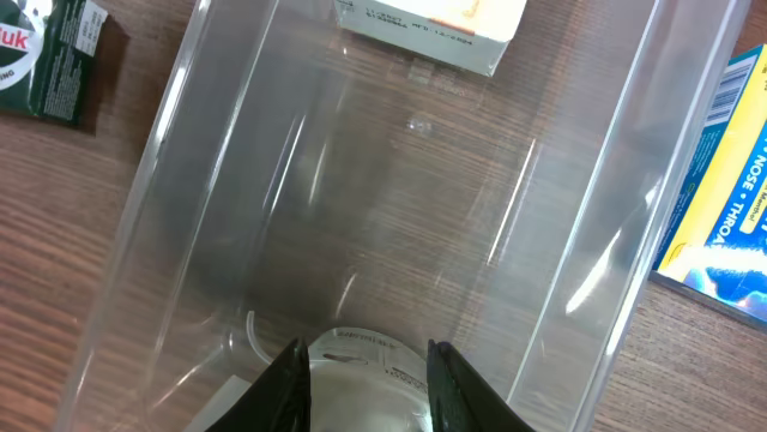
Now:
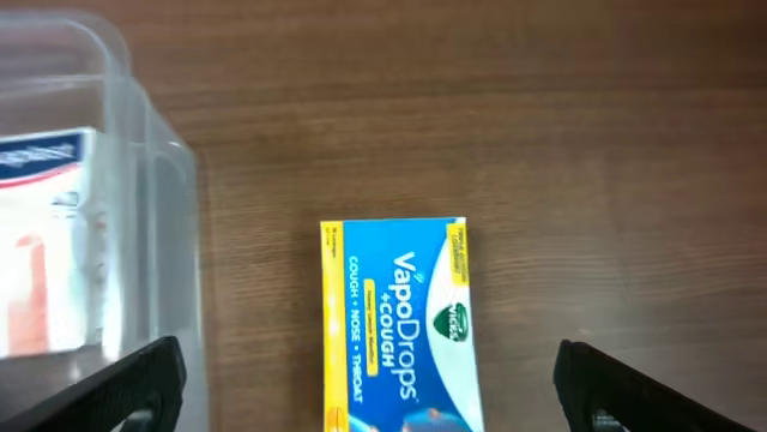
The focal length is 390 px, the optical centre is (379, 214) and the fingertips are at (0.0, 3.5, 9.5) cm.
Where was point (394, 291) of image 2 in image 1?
out of view
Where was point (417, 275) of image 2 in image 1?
out of view
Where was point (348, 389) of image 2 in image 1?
[710, 233]
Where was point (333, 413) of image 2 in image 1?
[680, 247]
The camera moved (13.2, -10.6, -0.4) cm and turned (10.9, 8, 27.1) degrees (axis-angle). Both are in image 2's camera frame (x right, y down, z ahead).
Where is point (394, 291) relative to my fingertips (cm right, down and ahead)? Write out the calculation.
Same point in image 1: out of view, so can't triangulate
Depth ≈ 20.3 cm
Right of the camera = (x - centre x) × depth / focal length = (394 - 379) × 20.3 / 390 = 0.8 cm
Down from the camera = (y - centre y) × depth / focal length = (291 - 214) × 20.3 / 390 = 4.0 cm
Offset = (right, down, depth) - fingertips = (0.8, 4.0, 20.3) - (0.0, 3.5, 9.5) = (0.8, 0.5, 10.8) cm
Between the fingers? no
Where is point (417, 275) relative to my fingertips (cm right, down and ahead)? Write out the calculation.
Same point in image 1: out of view, so can't triangulate
Depth ≈ 20.6 cm
Right of the camera = (x - centre x) × depth / focal length = (417 - 379) × 20.6 / 390 = 2.0 cm
Down from the camera = (y - centre y) × depth / focal length = (275 - 214) × 20.6 / 390 = 3.2 cm
Offset = (right, down, depth) - fingertips = (2.0, 3.2, 20.6) - (0.0, 3.5, 9.5) = (2.0, -0.3, 11.1) cm
Between the fingers? no
